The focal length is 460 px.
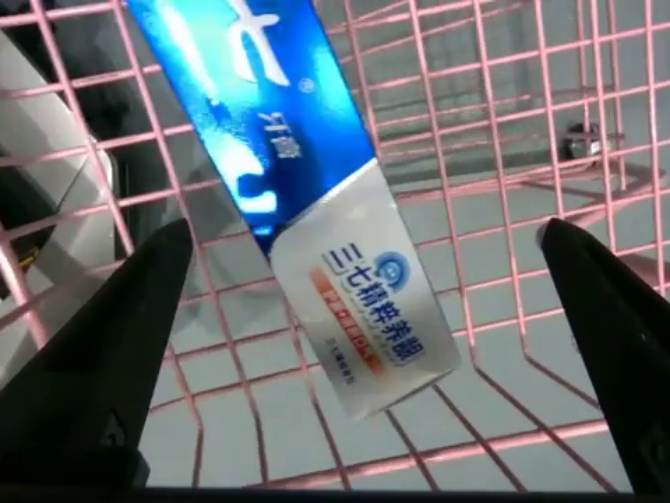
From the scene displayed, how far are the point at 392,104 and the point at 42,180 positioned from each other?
1.730 feet

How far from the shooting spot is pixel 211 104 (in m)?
0.128

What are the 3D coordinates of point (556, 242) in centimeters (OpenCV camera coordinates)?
(5.8, -0.2, 12.3)

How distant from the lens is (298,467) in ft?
2.992

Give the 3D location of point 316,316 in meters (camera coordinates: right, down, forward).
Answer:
(-0.007, 0.022, 0.151)

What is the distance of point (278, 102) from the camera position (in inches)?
5.19

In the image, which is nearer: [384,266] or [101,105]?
[384,266]

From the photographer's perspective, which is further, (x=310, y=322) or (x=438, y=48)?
(x=438, y=48)

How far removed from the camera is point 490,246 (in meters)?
0.847

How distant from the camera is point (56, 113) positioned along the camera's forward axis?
0.506 metres

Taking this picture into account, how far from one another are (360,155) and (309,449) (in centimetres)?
86.4

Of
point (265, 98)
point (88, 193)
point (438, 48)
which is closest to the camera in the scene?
point (265, 98)

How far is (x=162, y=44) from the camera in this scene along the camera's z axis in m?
0.123

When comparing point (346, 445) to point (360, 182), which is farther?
point (346, 445)

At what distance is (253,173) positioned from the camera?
135 mm

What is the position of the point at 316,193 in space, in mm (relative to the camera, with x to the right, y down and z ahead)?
(-7, -17, 141)

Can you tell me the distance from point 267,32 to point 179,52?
0.025 meters

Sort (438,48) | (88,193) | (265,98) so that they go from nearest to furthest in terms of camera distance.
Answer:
(265,98), (88,193), (438,48)

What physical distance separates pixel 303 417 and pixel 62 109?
64.9 cm

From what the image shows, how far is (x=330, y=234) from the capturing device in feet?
0.476

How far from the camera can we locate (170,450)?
0.869 m

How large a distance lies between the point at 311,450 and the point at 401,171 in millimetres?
563

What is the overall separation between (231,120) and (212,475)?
0.934 meters
